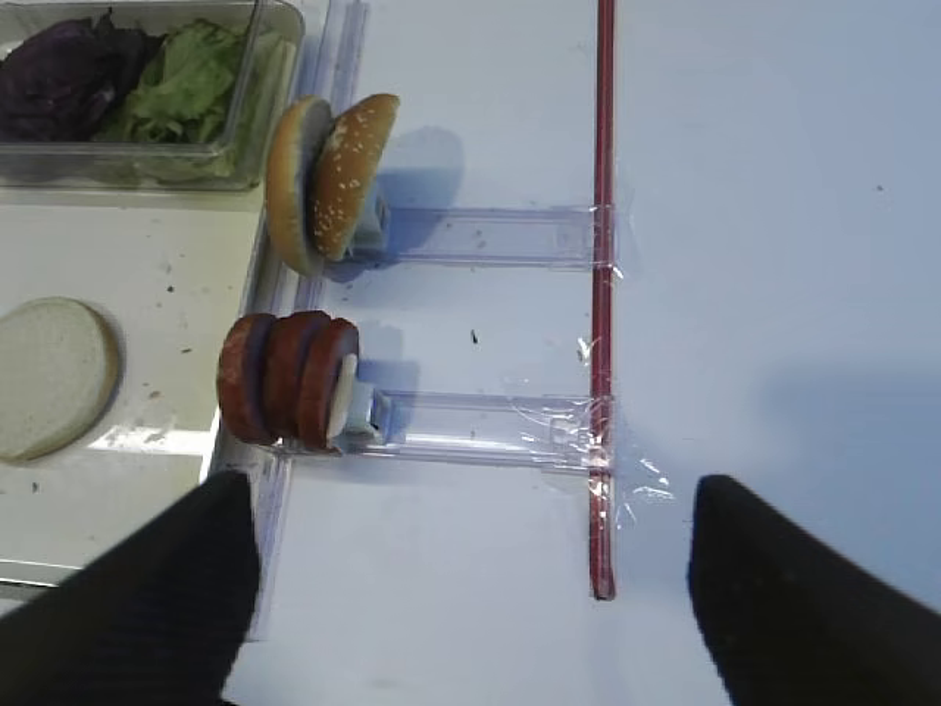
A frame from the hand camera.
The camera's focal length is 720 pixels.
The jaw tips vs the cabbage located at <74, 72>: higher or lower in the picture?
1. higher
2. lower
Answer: 2.
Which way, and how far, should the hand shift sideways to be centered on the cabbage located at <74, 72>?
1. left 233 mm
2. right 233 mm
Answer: 1.
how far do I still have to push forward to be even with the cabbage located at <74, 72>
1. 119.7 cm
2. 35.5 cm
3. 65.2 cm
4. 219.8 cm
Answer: 2.
